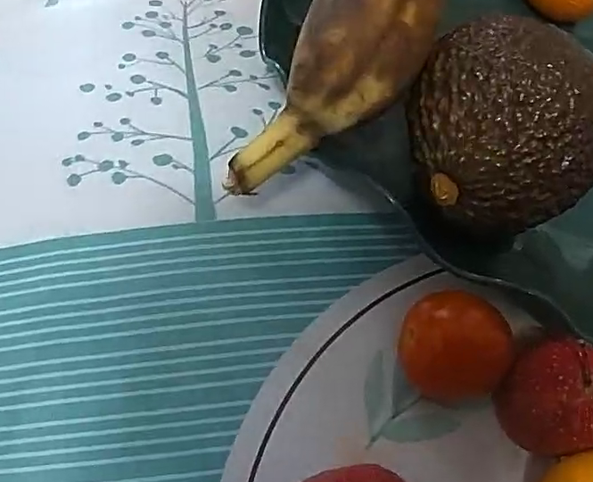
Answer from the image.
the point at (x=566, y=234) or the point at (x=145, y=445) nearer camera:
the point at (x=145, y=445)
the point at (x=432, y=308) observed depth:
5.1 inches
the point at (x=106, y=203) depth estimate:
6.4 inches
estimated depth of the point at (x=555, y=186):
5.1 inches
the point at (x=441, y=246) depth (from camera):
5.4 inches
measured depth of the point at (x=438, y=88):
5.4 inches
